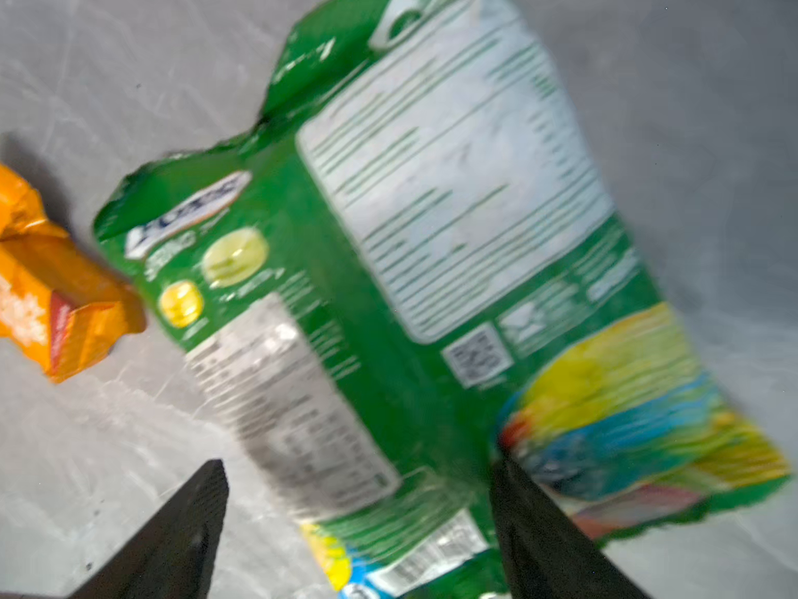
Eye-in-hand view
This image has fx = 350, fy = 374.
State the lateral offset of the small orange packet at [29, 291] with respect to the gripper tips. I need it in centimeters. The left/right gap between the gripper fingers and the small orange packet at [29, 291] measures 11.3 centimeters to the left.
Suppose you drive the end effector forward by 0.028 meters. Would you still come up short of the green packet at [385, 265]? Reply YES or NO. NO
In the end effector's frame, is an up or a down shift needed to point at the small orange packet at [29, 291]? In the gripper frame, pointing straight at the small orange packet at [29, 291] requires the gripper to move up.
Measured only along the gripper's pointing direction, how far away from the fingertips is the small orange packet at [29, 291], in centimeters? The approach-axis offset between the TCP and the small orange packet at [29, 291] is 4.1 centimeters.
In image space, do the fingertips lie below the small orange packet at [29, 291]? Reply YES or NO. YES.
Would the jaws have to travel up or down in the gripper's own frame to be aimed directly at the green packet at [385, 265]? For pointing at the green packet at [385, 265], the required vertical shift in the gripper frame is up.
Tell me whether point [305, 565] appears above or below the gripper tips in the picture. Point [305, 565] appears below the gripper tips in the picture.
